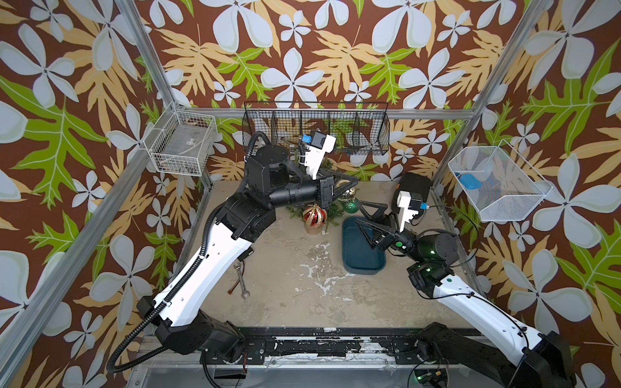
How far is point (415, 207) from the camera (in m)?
0.525
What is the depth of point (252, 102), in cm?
93.2
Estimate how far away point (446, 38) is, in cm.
76.8
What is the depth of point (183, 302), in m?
0.387
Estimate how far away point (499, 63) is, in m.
0.818
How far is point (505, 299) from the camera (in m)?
0.822
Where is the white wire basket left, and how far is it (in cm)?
(182, 143), 87.4 cm
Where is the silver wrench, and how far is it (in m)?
(237, 265), 0.936 m
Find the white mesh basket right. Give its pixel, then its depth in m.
(509, 190), 0.801 m
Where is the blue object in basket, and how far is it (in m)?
(469, 180), 0.880 m
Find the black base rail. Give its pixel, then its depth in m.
(335, 345), 0.774 m
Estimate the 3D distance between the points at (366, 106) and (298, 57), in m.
0.319
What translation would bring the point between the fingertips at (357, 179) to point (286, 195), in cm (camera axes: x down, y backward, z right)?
3.6, 5.5, -15.0
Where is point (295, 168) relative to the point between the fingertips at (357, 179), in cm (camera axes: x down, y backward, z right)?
-0.6, 11.2, -12.9
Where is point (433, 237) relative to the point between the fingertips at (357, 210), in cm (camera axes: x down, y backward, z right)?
5.9, 6.3, 15.3
